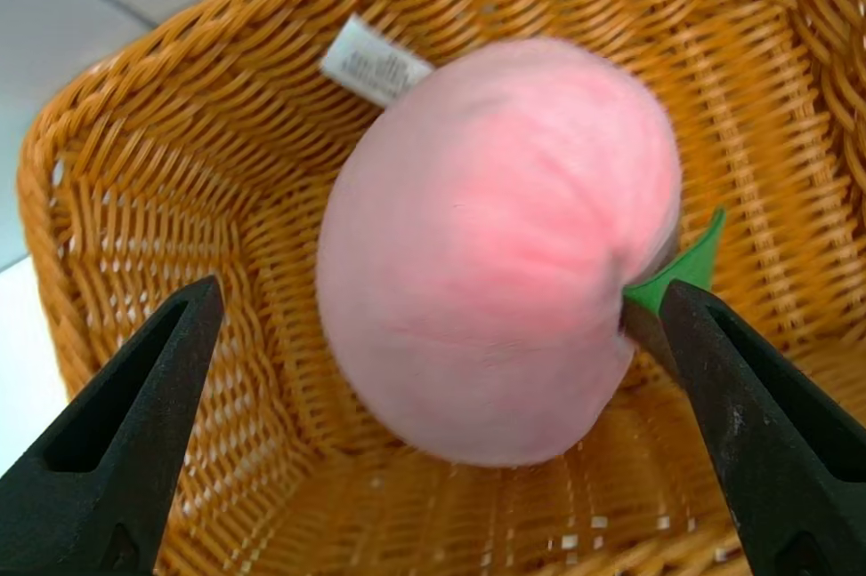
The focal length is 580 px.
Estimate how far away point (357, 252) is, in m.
0.161
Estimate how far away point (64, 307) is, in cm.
20.1
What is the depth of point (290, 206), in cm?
26.4
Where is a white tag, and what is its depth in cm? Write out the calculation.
Position in the image: (378, 69)
Endpoints: (358, 93), (391, 42)
Apparent span = √((391 − 358)² + (93 − 42)²) = 61 px
True span ≈ 2.1 cm
Distance = focal length × true span / apparent span = 580 × 2.1 / 61 = 20.0 cm
